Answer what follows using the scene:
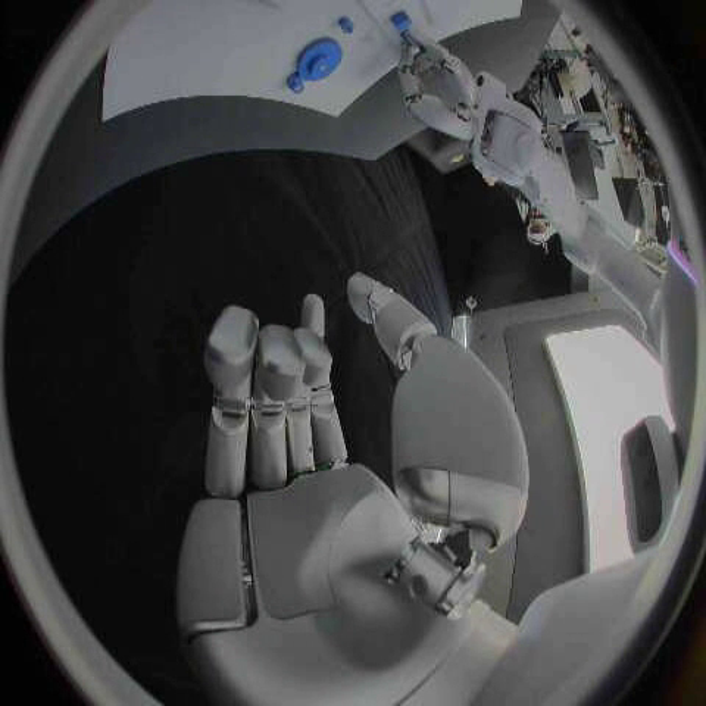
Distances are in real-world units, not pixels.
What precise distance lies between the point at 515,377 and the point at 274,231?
263.2cm

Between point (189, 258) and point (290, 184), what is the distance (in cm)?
25.4

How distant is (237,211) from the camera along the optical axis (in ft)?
0.87

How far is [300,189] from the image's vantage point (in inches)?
15.09

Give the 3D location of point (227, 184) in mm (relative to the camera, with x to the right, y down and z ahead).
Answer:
(-195, -218, 243)

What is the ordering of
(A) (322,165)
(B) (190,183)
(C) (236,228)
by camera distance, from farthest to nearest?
(A) (322,165)
(C) (236,228)
(B) (190,183)

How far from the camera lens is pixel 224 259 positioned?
25.6 cm

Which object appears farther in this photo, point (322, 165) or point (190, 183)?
point (322, 165)

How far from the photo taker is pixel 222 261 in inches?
10.00

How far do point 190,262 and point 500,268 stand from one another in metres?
3.27

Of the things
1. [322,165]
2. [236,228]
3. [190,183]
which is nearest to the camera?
[190,183]

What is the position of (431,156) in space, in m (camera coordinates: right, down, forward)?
(0.613, -1.140, 1.099)

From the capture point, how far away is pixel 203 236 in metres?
0.22

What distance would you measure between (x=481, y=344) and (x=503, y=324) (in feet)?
1.49

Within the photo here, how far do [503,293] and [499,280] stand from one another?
195mm

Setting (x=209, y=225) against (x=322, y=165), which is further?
(x=322, y=165)

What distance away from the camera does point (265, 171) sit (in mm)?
301

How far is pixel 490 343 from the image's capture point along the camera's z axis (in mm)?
2375

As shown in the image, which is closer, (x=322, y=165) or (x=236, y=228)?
(x=236, y=228)

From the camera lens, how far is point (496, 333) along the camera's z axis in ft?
7.86

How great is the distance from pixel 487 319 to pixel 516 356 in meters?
0.84

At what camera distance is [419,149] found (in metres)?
1.01

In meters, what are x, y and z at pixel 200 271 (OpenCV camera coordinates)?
(-0.208, -0.091, 0.226)
